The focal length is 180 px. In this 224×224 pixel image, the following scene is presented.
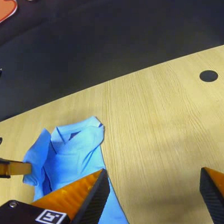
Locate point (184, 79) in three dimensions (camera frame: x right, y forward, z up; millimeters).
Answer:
(201, 460, 103)

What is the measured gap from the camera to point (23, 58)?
0.49m

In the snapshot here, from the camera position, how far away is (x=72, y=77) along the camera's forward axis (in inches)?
22.96

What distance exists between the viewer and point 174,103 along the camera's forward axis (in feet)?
1.37

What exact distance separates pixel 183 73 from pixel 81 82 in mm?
341

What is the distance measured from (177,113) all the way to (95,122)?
0.705ft

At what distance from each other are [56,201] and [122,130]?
13.16 inches

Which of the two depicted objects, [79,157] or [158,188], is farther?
[79,157]

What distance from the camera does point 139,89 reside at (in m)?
0.51

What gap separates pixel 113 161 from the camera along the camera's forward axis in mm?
376

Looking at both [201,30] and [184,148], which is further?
[201,30]

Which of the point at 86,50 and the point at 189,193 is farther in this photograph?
the point at 86,50

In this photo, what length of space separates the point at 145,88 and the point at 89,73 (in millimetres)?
197

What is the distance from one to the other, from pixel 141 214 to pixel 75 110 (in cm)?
40.4

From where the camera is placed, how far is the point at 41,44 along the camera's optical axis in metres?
0.45

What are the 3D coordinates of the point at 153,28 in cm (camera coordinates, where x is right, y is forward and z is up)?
(10.5, 43.1, 26.1)

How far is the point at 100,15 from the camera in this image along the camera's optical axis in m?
0.39

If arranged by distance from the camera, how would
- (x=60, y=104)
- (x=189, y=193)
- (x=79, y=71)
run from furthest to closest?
(x=60, y=104) → (x=79, y=71) → (x=189, y=193)

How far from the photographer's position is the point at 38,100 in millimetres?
663

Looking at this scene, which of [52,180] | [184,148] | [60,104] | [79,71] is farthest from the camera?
[60,104]

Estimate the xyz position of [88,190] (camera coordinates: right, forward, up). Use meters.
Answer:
(-0.020, 0.119, -0.064)

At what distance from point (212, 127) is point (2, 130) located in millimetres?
804

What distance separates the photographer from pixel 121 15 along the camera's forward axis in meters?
0.39
